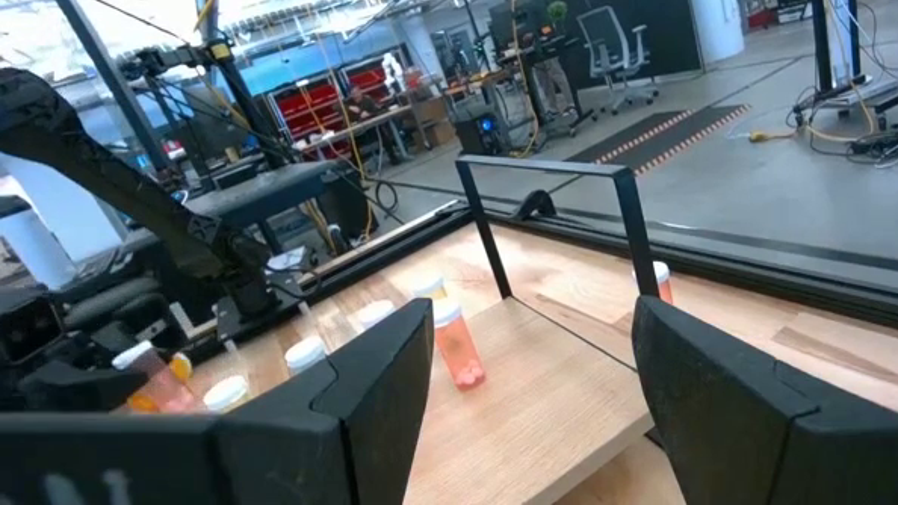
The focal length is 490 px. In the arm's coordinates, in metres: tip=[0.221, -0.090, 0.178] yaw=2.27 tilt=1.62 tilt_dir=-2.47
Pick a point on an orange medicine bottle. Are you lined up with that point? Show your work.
Orange medicine bottle: pixel (451, 333)
Where the gripper would land if lowered straight down: below the picture
Gap right in the picture ~ -0.074 m
Gap up in the picture ~ 0.216 m
Picture right, in the arm's axes = (cos(yaw), sin(yaw)) = (cos(2.27), sin(2.27)) = (-0.644, 0.765)
Picture up, in the arm's axes = (-sin(yaw), cos(yaw)) = (-0.765, -0.644)
Move = gap right * picture right + gap up * picture up = -0.074 * (-0.644, 0.765) + 0.216 * (-0.765, -0.644) = (-0.118, -0.196) m
Target = tip + move = (0.221, -0.090) + (-0.118, -0.196) = (0.103, -0.286) m
Distance to move = sqrt((-0.118)**2 + (-0.196)**2) = 0.229 m
Lined up (within 0.02 m)? 0.229 >= 0.02, so no
